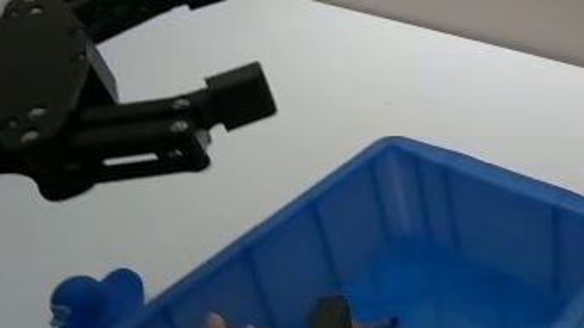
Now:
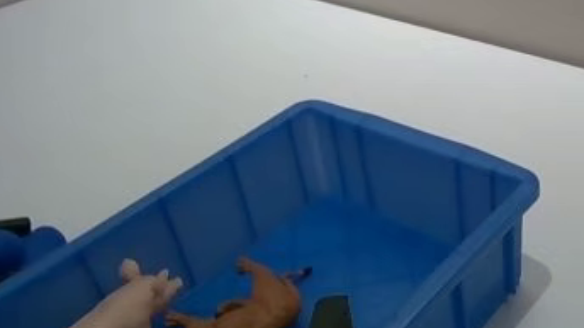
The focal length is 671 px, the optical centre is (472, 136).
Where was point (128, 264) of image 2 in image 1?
[212, 318]
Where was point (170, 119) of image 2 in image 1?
[246, 148]
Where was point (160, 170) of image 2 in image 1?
[238, 204]
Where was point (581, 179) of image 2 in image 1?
out of view
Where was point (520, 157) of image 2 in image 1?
out of view
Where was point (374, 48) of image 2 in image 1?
[449, 70]
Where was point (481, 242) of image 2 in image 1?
out of view
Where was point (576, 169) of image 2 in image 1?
out of view
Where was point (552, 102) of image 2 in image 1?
out of view
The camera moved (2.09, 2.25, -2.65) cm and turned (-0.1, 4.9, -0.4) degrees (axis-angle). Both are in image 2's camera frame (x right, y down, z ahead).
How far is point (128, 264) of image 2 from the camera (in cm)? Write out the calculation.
In image 1: (212, 318)
Lens distortion: small
With the camera's turn undone = (212, 318) rotated by (0.1, -4.9, 0.4) degrees = (142, 322)
Disparity in y = 322 - 264 = 58 px
Pixels from centre = 322 - 136 = 186 px
Depth = (focal length · move down - pixels from centre · move ahead) / disparity = (671 · 2.25 - 186 · (-2.65)) / 58 = (1509.75 - (-492.9)) / 58 = 2002.65 / 58 = 34.5 cm
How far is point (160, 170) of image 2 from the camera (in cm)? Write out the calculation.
In image 1: (238, 204)
Lens distortion: small
With the camera's turn undone = (238, 204) rotated by (0.1, -4.9, 0.4) degrees = (171, 203)
Disparity in y = 203 - 170 = 33 px
Pixels from centre = 203 - 136 = 67 px
Depth = (focal length · move down - pixels from centre · move ahead) / disparity = (671 · 2.25 - 67 · (-2.65)) / 33 = (1509.75 - (-177.55)) / 33 = 1687.3 / 33 = 51.1 cm
